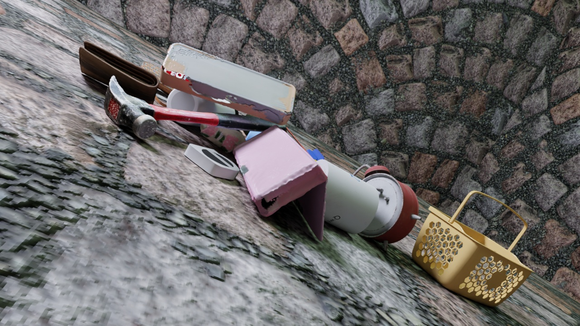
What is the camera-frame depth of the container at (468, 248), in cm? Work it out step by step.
Edge pixels: (423, 222), (531, 271)
Physical span parallel to the image plane ≈ 20.7 cm
Span in the image = √((531 - 423)² + (271 - 222)²) = 119 px
Focal length ≈ 420 px
Depth = focal length × physical span / span in the image = 420 × 20.7 / 119 = 73.1 cm
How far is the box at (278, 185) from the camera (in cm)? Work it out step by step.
Edge pixels: (258, 134), (320, 241)
Physical span parallel to the image plane ≈ 17.7 cm
Span in the image = √((320 - 258)² + (241 - 134)²) = 124 px
Depth = focal length × physical span / span in the image = 420 × 17.7 / 124 = 60.0 cm
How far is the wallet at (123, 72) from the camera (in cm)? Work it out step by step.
Edge pixels: (78, 53), (156, 92)
Physical span parallel to the image plane ≈ 13.5 cm
Span in the image = √((156 - 78)² + (92 - 53)²) = 87 px
Depth = focal length × physical span / span in the image = 420 × 13.5 / 87 = 65.2 cm
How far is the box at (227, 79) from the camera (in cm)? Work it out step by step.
Edge pixels: (163, 60), (293, 108)
Physical span parallel to the image plane ≈ 23.3 cm
Span in the image = √((293 - 163)² + (108 - 60)²) = 139 px
Depth = focal length × physical span / span in the image = 420 × 23.3 / 139 = 70.4 cm
